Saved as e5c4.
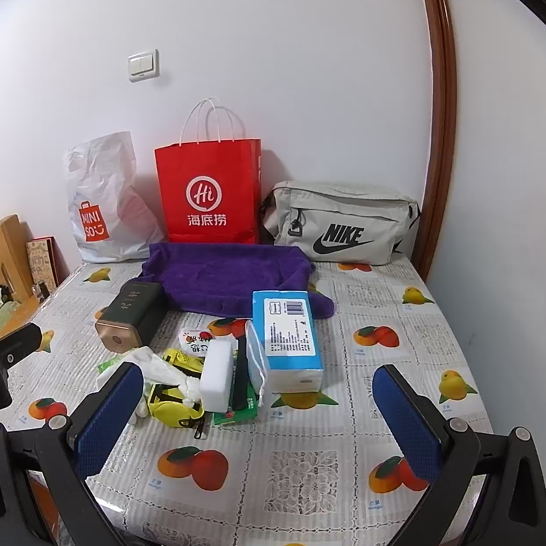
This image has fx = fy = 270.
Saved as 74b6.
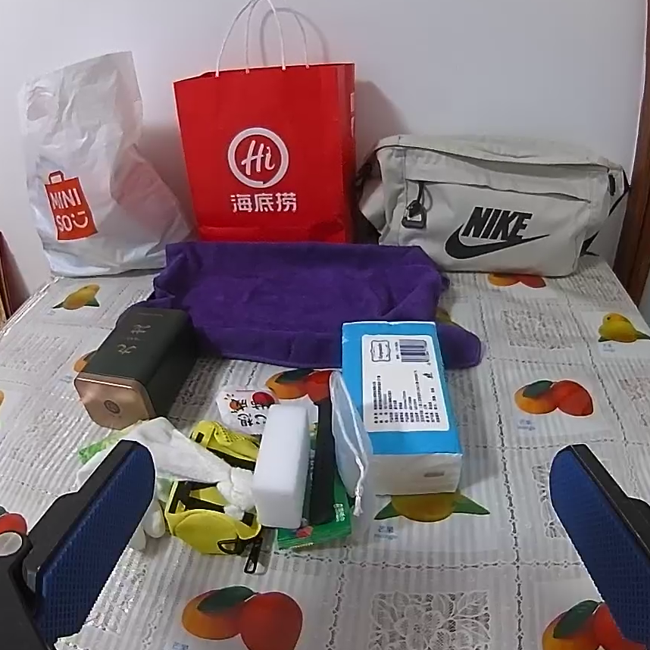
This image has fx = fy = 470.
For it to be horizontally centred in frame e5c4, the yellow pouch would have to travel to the right.
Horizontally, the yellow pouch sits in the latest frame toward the left.
